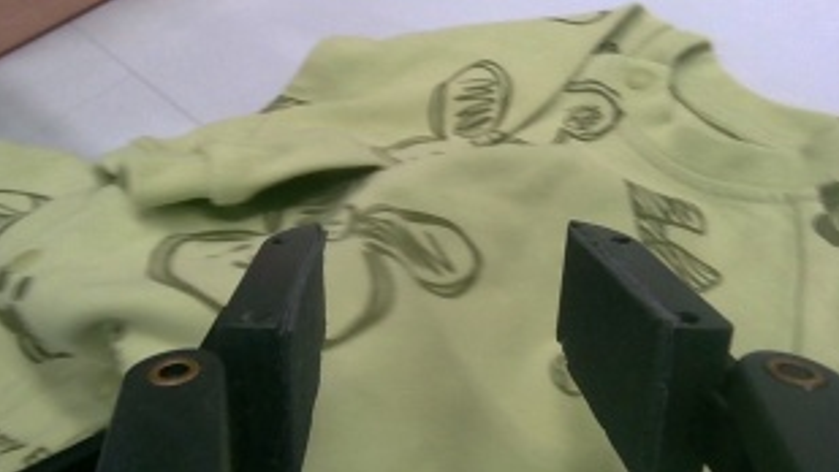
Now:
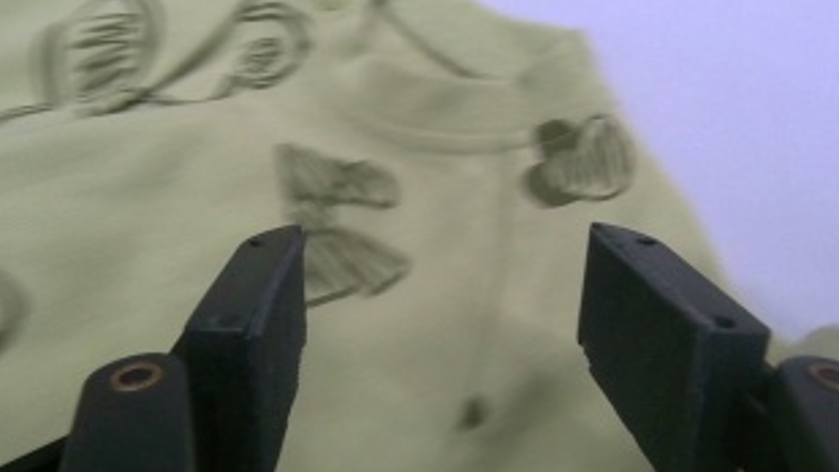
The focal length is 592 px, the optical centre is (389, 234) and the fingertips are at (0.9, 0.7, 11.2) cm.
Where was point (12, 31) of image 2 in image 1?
[404, 85]
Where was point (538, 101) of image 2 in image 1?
[820, 167]
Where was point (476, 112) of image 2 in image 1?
[767, 171]
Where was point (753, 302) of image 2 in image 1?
out of view
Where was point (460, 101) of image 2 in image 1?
[753, 162]
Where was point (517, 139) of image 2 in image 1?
[803, 193]
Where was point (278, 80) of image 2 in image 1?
[598, 136]
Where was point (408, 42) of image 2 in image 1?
[697, 117]
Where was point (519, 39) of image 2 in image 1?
[796, 120]
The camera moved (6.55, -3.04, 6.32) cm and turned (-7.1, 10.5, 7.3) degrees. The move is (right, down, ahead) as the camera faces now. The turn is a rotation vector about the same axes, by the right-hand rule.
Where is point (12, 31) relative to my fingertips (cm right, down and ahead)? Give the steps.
In image 1: (404, 85)
Lens distortion: small
With the camera's turn undone = (404, 85) rotated by (7.1, -10.5, -7.3) degrees = (268, 7)
Shift in x = 268 - 12 = 256 px
Pixels from centre = 268 - 389 = -121 px
Depth = (focal length × move right - pixels from centre × move ahead) / shift = (592 × 6.55 - (-121) × 6.32) / 256 = (3877.6 - (-764.72)) / 256 = 4642.32 / 256 = 18.1 cm
Right of the camera ≈ -11.7 cm
Down from the camera ≈ -6.3 cm
Offset = (right, down, depth) - fingertips = (-11.7, -6.3, 18.1) - (0.9, 0.7, 11.2) = (-12.6, -7.0, 6.9) cm
Would closing now pinch that exact spot? no
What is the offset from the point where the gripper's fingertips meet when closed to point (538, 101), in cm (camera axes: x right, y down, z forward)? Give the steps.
In image 1: (820, 167)
Lens distortion: small
With the camera's turn undone = (820, 167) rotated by (7.1, -10.5, -7.3) degrees = (666, 58)
Shift in x = 666 - 538 = 128 px
Pixels from centre = 666 - 389 = 277 px
Depth = (focal length × move right - pixels from centre × move ahead) / shift = (592 × 6.55 - 277 × 6.32) / 128 = (3877.6 - 1750.64) / 128 = 2126.96 / 128 = 16.6 cm
Right of the camera = (x - centre x) × depth / focal length = (538 - 389) × 16.6 / 592 = 4.2 cm
Down from the camera = (y - centre y) × depth / focal length = (101 - 234) × 16.6 / 592 = -3.7 cm
Offset = (right, down, depth) - fingertips = (4.2, -3.7, 16.6) - (0.9, 0.7, 11.2) = (3.3, -4.4, 5.4) cm
Would closing now pinch that exact spot? no
